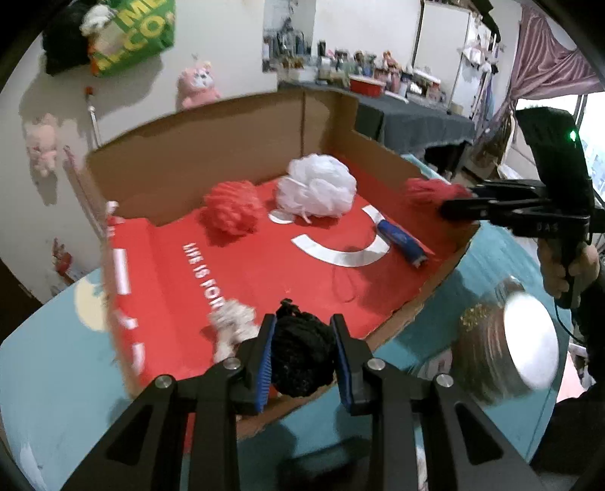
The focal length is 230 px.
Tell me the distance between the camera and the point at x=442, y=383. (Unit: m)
Its depth is about 0.061 meters.
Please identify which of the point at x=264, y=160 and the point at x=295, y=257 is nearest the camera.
The point at x=295, y=257 is closer to the camera.
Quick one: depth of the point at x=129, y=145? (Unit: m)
0.167 meters or so.
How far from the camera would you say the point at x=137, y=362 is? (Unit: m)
I'd estimate 0.122 meters.
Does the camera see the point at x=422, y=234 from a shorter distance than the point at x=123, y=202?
No.
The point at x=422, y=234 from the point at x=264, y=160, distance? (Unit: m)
That's roughly 0.236 meters.
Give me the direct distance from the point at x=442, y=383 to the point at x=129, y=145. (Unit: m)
About 0.299 meters apart.
